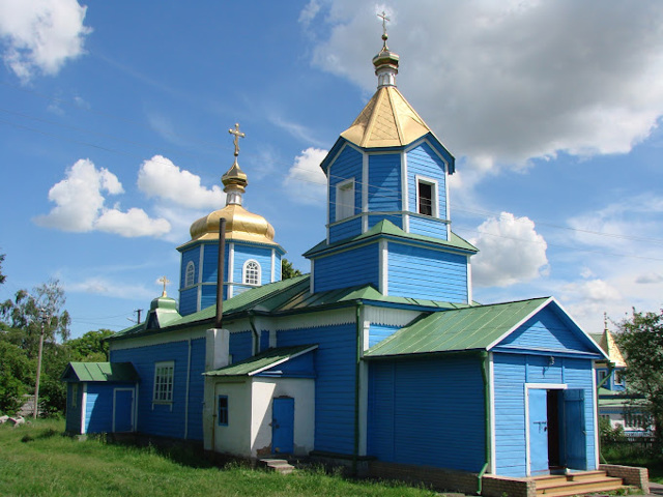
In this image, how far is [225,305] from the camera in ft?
76.5

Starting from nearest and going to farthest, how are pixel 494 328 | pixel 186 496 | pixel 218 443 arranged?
pixel 186 496, pixel 494 328, pixel 218 443

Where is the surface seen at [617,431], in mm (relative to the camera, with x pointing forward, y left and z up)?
(22000, -9984, -6373)

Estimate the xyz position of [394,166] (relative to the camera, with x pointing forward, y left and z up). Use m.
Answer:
(17.28, -1.72, 2.25)

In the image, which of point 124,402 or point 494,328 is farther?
point 124,402

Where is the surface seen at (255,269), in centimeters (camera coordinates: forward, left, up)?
(2638, 318, -89)

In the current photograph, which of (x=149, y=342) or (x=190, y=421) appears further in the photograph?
(x=149, y=342)

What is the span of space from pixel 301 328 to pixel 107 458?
6288 millimetres

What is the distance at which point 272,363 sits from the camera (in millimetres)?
15492

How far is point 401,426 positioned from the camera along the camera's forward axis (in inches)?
556

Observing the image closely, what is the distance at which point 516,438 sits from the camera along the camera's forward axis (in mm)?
12688

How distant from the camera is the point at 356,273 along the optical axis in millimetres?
16703

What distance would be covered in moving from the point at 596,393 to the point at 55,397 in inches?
1166

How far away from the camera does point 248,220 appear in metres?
26.6

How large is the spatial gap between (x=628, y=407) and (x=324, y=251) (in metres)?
14.4

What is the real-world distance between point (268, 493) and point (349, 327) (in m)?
4.98

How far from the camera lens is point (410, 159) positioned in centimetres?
1741

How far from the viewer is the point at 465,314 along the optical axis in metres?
15.0

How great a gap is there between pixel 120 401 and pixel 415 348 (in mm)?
14448

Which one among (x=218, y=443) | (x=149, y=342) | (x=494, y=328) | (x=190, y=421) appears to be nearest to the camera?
(x=494, y=328)

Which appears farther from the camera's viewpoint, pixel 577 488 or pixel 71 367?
pixel 71 367

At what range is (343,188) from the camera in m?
18.2

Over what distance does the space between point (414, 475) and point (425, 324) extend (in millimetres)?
3657
